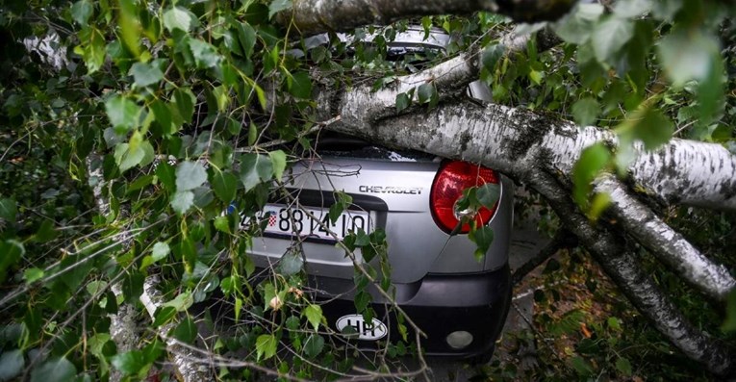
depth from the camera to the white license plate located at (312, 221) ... 5.8 ft.
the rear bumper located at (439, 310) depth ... 6.3 ft.
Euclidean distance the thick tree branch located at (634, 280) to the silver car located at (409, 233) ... 2.4 ft.
